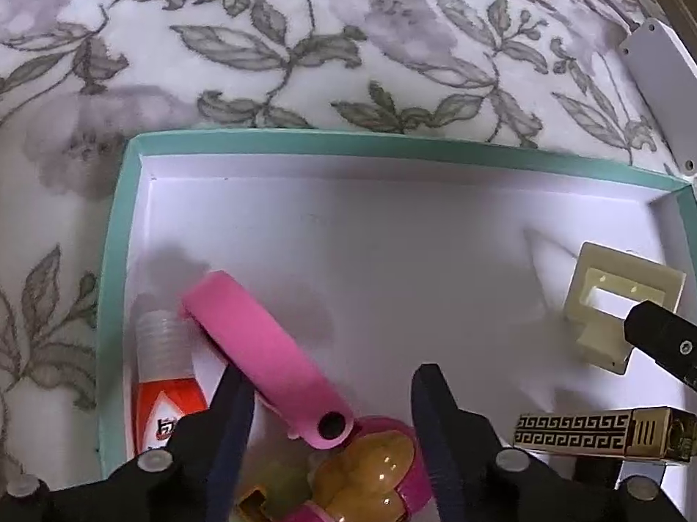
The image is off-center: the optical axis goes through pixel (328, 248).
Prompt: Report the vector from the camera to the pink silicone wristband as three numbers in centimeters, with axes x right, y down, z forward.
Response: (-2.7, 1.3, 11.6)

